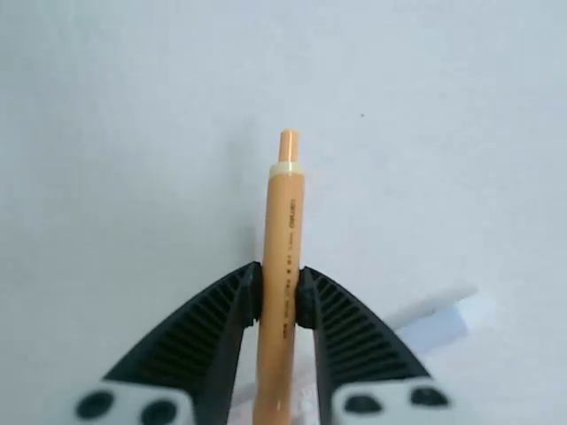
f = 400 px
camera range to the orange pen at (285, 221): 12.7 centimetres
distance between the orange pen at (285, 221) and pixel (524, 75): 11.1 centimetres
depth reading for pixel (154, 154): 15.0 centimetres
pixel (524, 75) depth: 15.4 centimetres
range pixel (457, 164) to pixel (143, 406): 13.5 centimetres
viewer distance to pixel (392, 373): 8.6 centimetres
